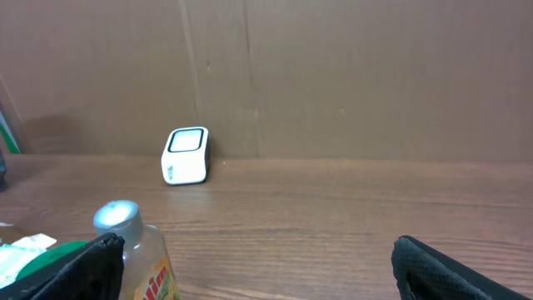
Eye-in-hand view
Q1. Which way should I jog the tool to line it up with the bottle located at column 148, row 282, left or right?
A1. Confirmed: left.

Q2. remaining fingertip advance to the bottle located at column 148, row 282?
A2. 75 millimeters or so.

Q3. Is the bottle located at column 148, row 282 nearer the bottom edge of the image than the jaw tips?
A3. Yes.

